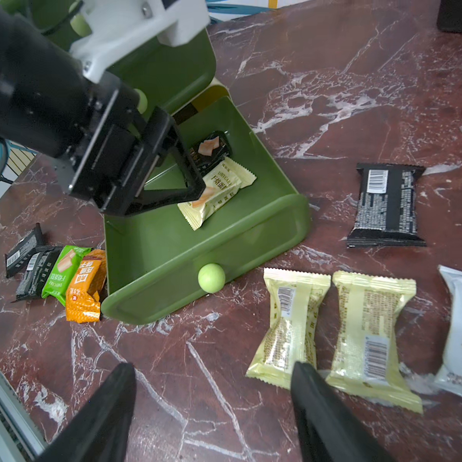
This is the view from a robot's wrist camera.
**Which direction in the picture, left or right, would the pale yellow packet near (296, 289) travel if it were pushed directly toward the gripper? Answer in JSON.**
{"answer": "left"}

**Trimming one side off the image so that the black foil packet near (385, 207) is cut out, which side goes, the right or left? Answer in JSON.**
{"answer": "right"}

**With a barrier placed midway between the pale yellow packet near (296, 289) and the black foil packet near (385, 207), which side of it in the image, right or left, would the arm reach to grab the pale yellow packet near (296, 289)? Answer in JSON.**
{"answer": "left"}

